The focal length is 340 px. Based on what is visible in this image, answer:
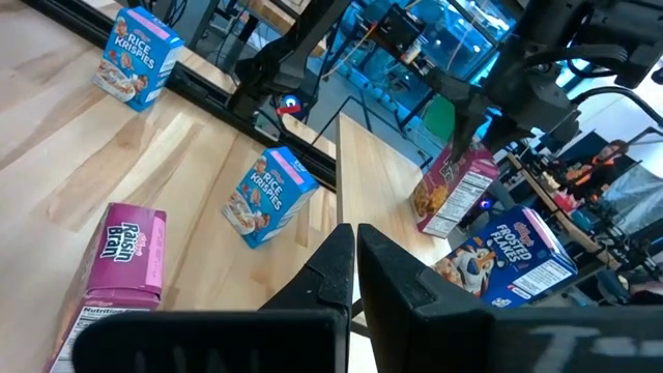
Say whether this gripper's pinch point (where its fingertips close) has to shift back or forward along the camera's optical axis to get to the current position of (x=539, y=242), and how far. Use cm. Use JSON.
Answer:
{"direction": "forward", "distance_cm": 20.7}

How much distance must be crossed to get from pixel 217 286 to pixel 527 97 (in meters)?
0.39

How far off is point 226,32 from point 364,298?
2.68m

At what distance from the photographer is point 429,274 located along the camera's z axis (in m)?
0.07

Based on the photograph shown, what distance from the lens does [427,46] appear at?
3.86 meters

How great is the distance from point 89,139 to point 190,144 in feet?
0.45

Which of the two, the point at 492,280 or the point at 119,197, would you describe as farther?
the point at 119,197

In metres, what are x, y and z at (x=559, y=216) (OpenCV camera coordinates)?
(2.098, 0.300, 3.015)

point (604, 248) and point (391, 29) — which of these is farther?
point (391, 29)

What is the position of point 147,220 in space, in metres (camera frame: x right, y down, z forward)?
(-0.128, 0.026, 0.236)

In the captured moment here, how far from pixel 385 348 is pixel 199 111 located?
1.963 ft

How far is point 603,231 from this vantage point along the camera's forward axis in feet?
9.92

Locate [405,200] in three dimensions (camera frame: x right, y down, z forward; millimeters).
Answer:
(114, 26, 500)

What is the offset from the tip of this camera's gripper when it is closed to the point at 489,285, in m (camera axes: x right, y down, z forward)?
(0.151, 0.085, 0.227)

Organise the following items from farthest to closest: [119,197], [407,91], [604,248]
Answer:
[407,91] → [604,248] → [119,197]

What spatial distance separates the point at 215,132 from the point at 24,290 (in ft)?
1.19

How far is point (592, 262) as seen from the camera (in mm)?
3060

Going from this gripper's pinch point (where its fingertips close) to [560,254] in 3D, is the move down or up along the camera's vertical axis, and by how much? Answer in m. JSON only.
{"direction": "down", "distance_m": 0.048}

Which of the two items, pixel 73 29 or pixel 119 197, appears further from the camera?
pixel 73 29

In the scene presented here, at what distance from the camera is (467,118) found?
387 mm

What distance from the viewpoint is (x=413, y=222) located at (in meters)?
0.47

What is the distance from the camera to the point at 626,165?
3.21 m

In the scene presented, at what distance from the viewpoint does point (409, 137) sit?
395.8cm

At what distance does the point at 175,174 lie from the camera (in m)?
0.46

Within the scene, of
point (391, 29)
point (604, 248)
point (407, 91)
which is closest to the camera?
point (604, 248)

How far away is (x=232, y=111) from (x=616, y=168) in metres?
3.99

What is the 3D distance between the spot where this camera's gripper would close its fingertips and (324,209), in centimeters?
51.6
